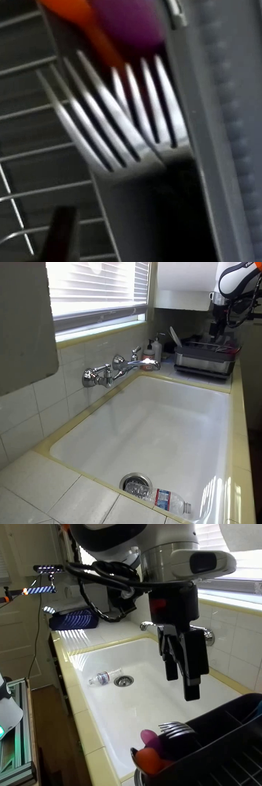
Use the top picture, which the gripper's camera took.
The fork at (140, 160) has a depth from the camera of 0.222 metres.
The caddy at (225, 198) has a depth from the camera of 0.238 metres.
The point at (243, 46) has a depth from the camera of 0.317 metres.
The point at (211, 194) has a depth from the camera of 0.232 metres.
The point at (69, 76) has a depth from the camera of 0.230 metres.
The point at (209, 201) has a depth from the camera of 0.232 metres.
